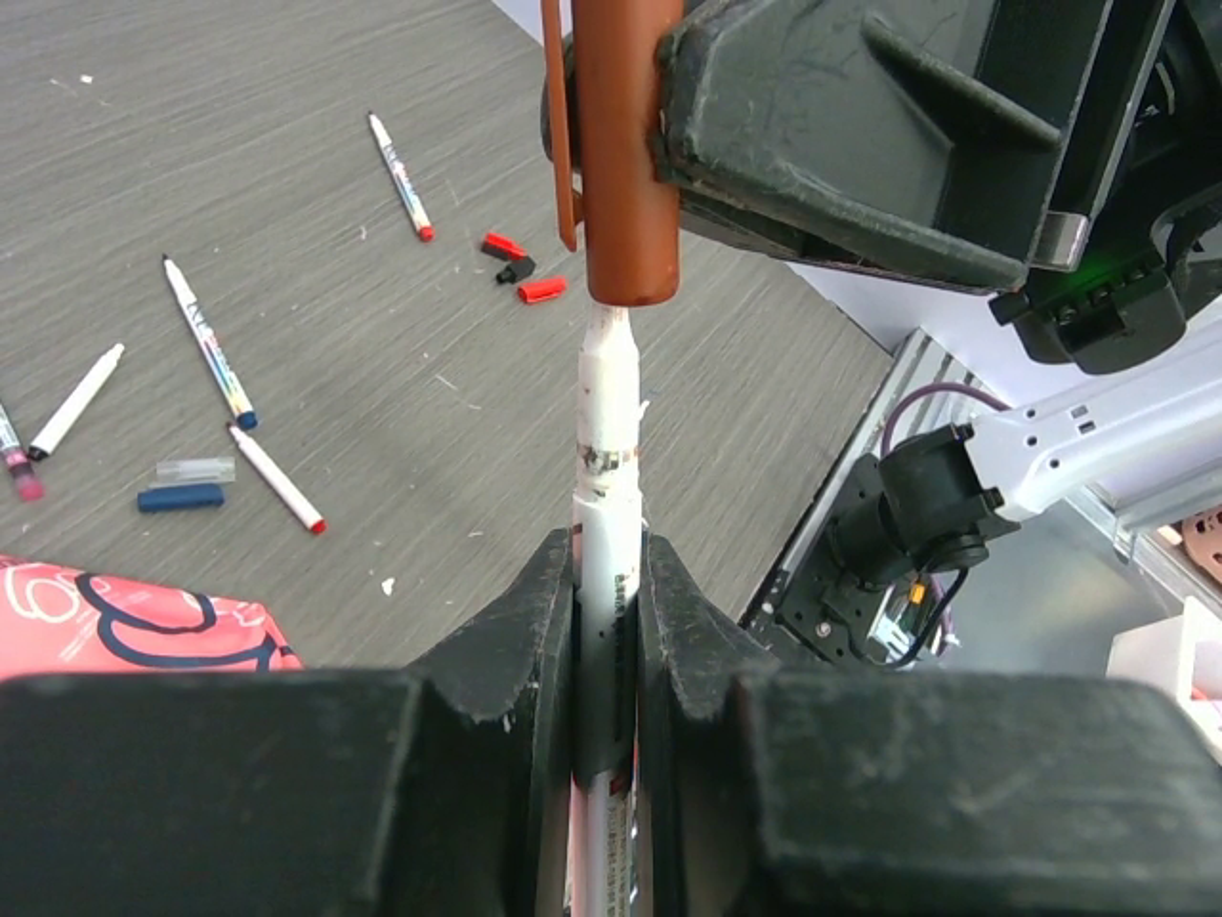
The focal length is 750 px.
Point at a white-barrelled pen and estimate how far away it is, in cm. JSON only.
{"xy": [86, 390], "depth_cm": 41.7}
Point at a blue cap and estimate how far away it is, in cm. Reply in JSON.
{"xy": [193, 495], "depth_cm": 41.4}
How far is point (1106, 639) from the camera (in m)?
0.684
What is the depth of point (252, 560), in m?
0.418
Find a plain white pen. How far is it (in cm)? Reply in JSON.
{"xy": [249, 447], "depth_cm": 44.0}
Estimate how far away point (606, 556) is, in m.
0.105
